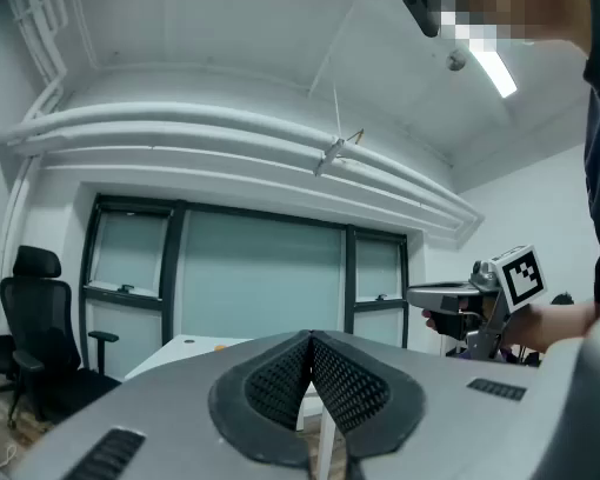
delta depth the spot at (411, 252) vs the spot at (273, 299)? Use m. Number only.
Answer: 0.47
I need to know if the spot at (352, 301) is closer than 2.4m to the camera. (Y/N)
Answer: Y.
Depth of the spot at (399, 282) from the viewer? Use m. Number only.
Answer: 2.09
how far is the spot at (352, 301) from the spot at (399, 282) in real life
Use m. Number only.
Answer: 0.83
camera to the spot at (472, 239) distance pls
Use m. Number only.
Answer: 2.03
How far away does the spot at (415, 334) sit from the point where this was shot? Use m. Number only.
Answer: 1.81
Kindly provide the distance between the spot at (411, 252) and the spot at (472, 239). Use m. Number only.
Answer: 1.18
